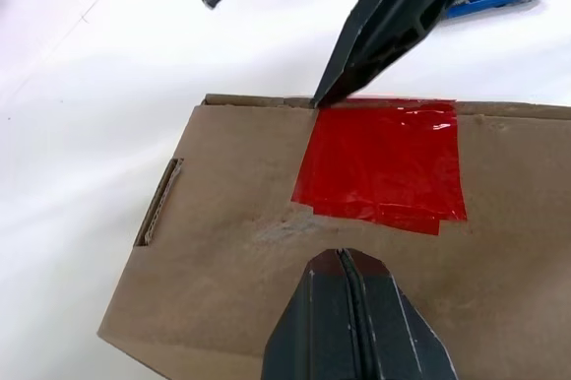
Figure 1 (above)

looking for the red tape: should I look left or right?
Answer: right
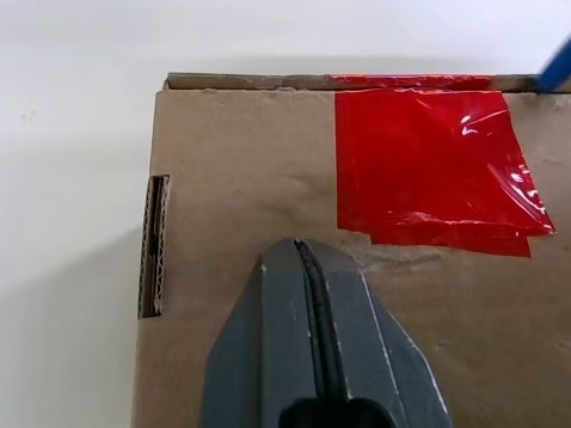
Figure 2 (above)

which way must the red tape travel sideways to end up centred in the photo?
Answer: left
